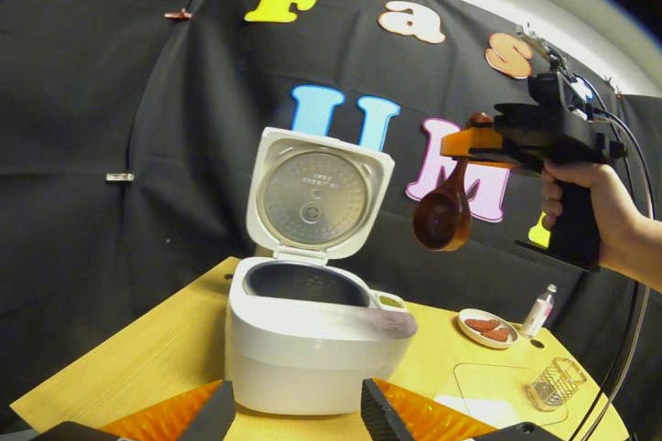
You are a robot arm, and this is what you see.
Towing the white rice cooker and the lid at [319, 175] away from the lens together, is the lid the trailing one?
no
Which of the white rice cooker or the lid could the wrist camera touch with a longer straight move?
the lid
